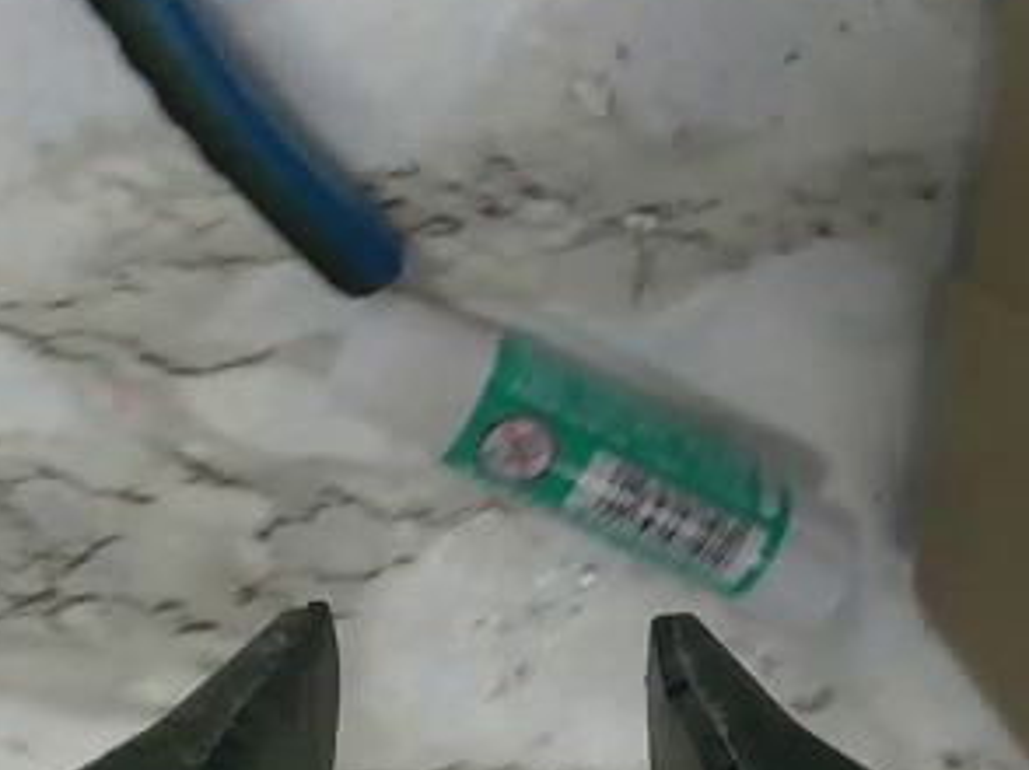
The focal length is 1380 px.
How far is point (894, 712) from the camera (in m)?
0.227
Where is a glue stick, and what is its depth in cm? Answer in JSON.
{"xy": [512, 414], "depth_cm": 17.9}
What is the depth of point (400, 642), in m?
0.209
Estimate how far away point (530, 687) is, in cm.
21.5
